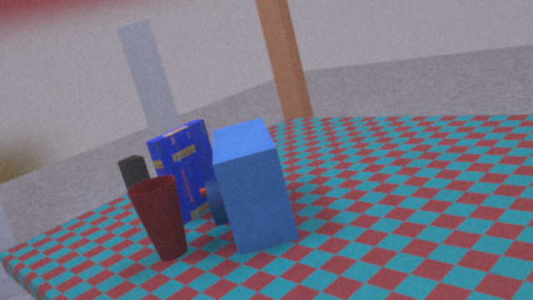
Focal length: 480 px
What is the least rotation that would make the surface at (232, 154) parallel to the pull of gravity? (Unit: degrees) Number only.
89

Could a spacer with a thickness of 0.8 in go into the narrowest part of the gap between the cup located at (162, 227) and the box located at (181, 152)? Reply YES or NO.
YES

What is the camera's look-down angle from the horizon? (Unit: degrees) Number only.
15

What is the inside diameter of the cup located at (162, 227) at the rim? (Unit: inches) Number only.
1.8

